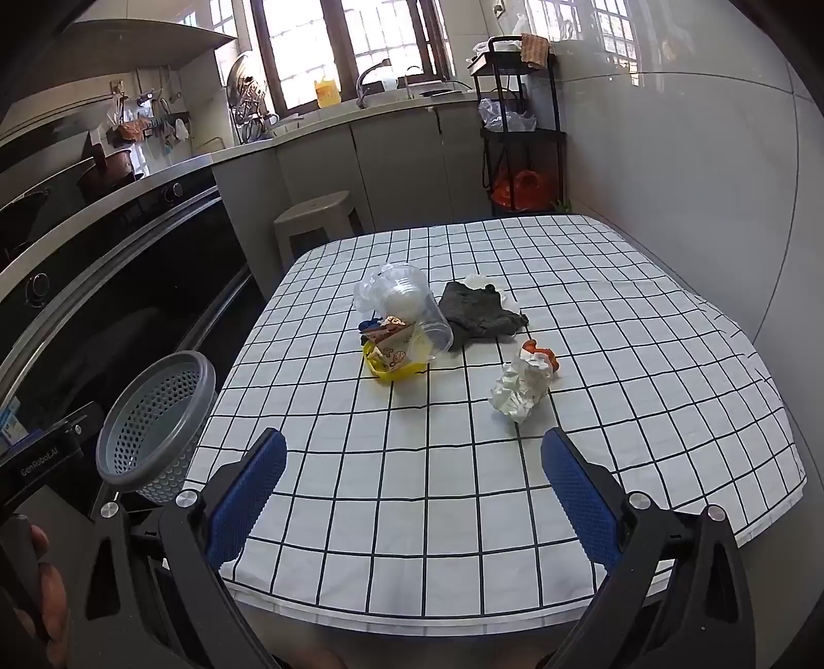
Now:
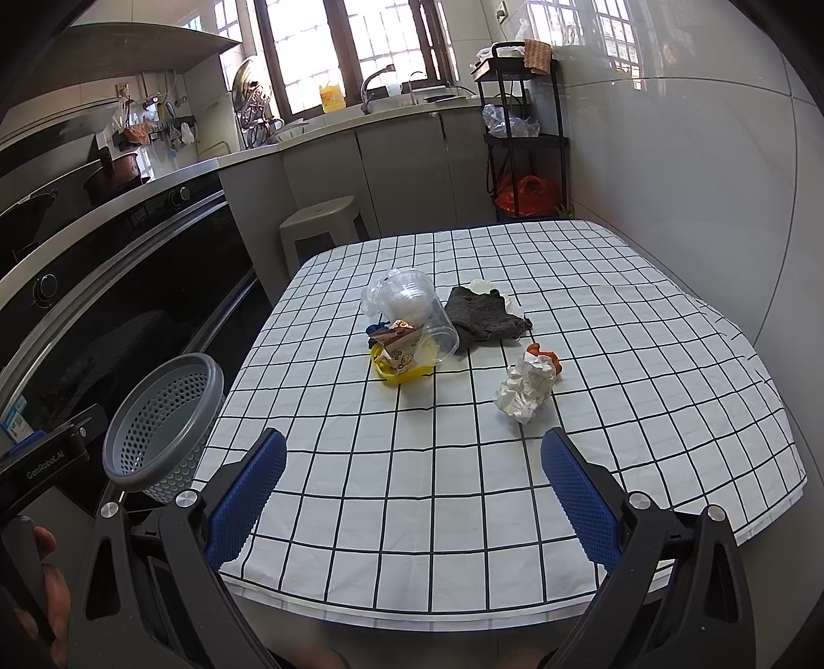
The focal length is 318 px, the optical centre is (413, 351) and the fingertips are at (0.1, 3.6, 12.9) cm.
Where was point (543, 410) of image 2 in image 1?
[539, 409]
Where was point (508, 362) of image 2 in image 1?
[503, 359]
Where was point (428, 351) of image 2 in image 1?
[421, 348]
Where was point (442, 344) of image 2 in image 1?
[436, 340]
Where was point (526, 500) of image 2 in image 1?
[522, 502]
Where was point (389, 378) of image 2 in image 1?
[381, 375]
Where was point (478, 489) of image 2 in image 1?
[472, 490]
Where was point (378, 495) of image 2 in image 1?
[371, 496]
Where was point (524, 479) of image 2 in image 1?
[519, 480]
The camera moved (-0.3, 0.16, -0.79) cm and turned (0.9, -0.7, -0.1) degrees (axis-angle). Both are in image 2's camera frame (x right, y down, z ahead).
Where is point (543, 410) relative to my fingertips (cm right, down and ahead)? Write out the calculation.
Match in image 1: (539, 409)
Lens distortion: small
Corrected for the turn = (539, 409) rotated by (-0.9, 0.7, 0.1) degrees = (544, 415)
Parallax in y = 415 - 410 = 5 px, too small to triangulate
Depth by eye: about 27.4 cm
Right of the camera: about 12.1 cm
Down from the camera: about 5.5 cm
Offset = (right, down, depth) - fingertips = (12.1, 5.5, 27.4) - (0.1, 3.6, 12.9) = (12.0, 1.9, 14.5) cm
Between the fingers? no
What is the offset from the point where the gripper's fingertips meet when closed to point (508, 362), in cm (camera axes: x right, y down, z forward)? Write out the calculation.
Match in image 1: (503, 359)
Lens distortion: small
Corrected for the turn = (503, 359) rotated by (-0.9, 0.7, 0.1) degrees = (507, 364)
Parallax in y = 364 - 362 = 2 px, too small to triangulate
Depth by eye: about 33.3 cm
Right of the camera: about 10.2 cm
Down from the camera: about 1.1 cm
Offset = (right, down, depth) - fingertips = (10.2, 1.1, 33.3) - (0.1, 3.6, 12.9) = (10.1, -2.5, 20.4) cm
Between the fingers? no
